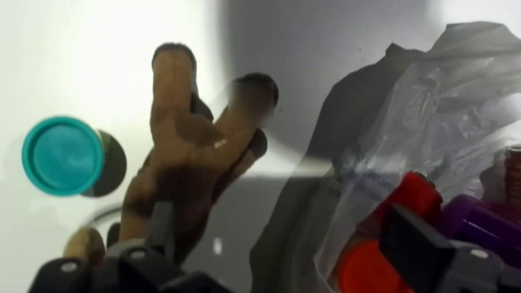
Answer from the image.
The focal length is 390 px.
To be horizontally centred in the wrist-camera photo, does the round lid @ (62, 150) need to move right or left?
right
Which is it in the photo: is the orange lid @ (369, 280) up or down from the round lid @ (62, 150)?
down
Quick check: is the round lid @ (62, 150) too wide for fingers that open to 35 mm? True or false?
True.
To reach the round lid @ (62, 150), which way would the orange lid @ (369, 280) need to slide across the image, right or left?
left
